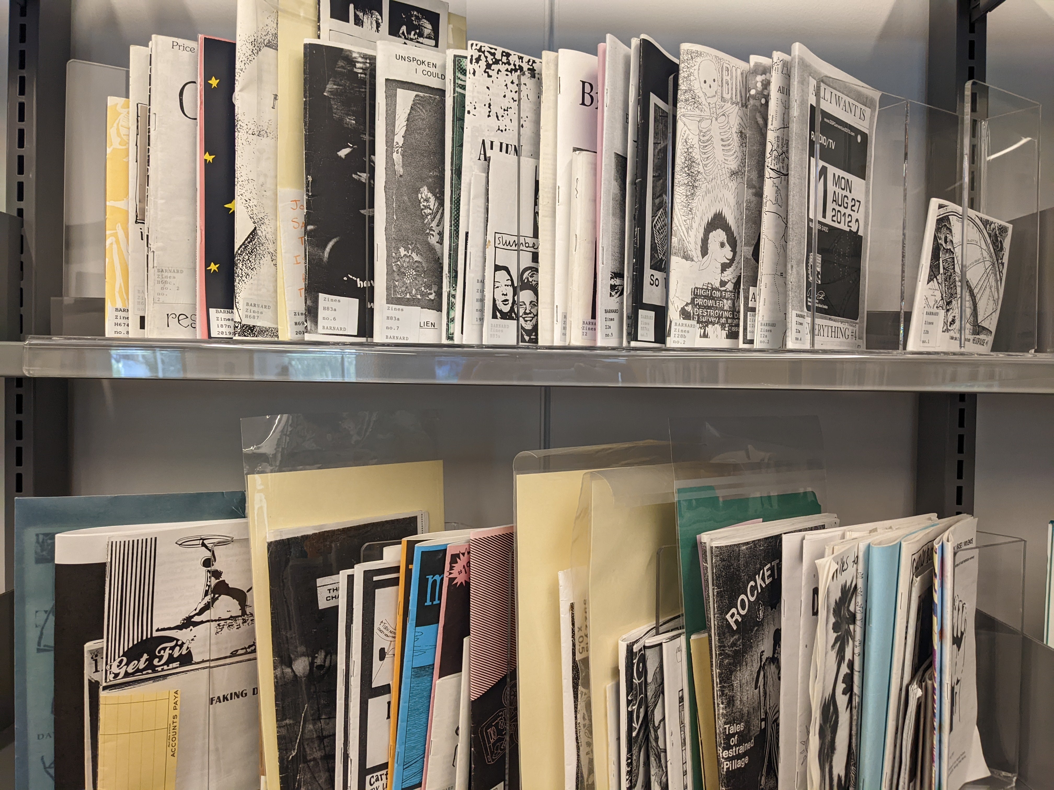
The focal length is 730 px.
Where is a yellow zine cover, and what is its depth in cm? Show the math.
Location: (117, 216)
Opposite edges: (117, 98), (117, 336)
Apparent span = 336 - 98 = 238 px
Actual span ~ 17.8 cm
Depth = focal length * actual span / apparent span = 730 * 17.8 / 238 = 54.6 cm
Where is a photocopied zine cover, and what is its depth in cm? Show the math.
Location: (613, 197)
Opposite edges: (609, 344), (618, 39)
Apparent span = sqrt((618 - 609)**2 + (344 - 39)**2) = 305 px
Actual span ~ 21.6 cm
Depth = focal length * actual span / apparent span = 730 * 21.6 / 305 = 51.7 cm
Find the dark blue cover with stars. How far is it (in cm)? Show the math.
Location: (215, 185)
Opposite edges: (215, 38), (215, 335)
Apparent span = 335 - 38 = 297 px
Actual span ~ 21.0 cm
Depth = focal length * actual span / apparent span = 730 * 21.0 / 297 = 51.6 cm
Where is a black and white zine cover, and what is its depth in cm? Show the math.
Location: (648, 198)
Opposite edges: (644, 343), (652, 42)
Apparent span = sqrt((652 - 644)**2 + (343 - 42)**2) = 301 px
Actual span ~ 21.3 cm
Depth = focal length * actual span / apparent span = 730 * 21.3 / 301 = 51.7 cm
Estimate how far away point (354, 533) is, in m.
0.54
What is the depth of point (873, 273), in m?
0.55
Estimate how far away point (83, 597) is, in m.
0.50
